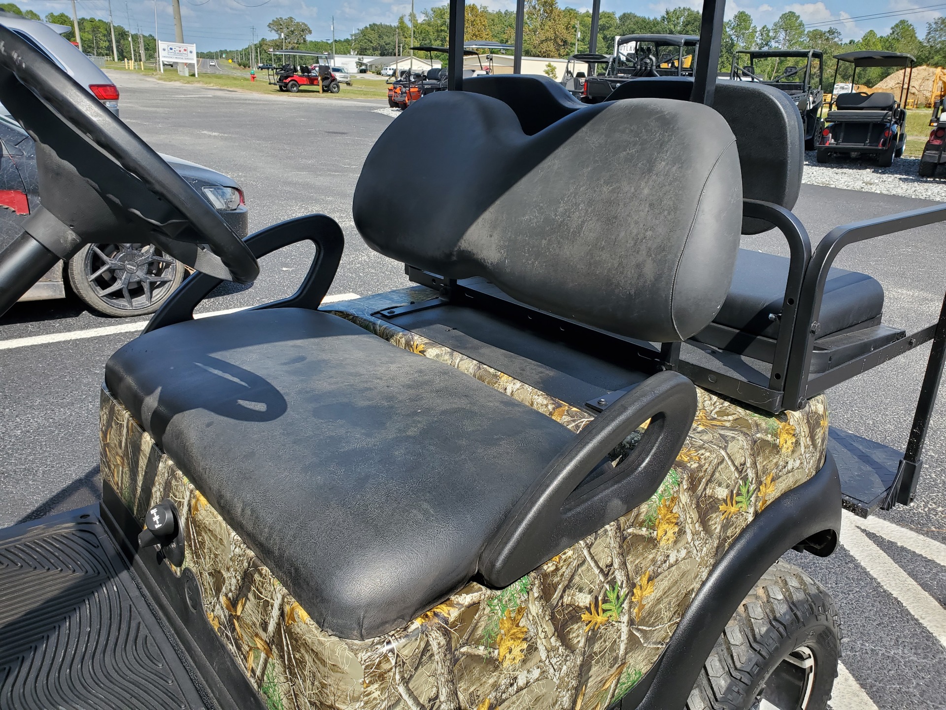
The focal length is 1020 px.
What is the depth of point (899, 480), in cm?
275.8
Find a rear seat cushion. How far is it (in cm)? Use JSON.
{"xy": [770, 296], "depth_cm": 240.6}
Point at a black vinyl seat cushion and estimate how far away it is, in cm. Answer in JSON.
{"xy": [336, 455], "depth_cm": 190.7}
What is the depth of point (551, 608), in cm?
176.8
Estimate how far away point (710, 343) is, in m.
2.477
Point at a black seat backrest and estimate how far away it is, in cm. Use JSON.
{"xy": [566, 206], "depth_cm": 224.8}
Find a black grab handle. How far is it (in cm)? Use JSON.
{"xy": [603, 491], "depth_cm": 182.0}
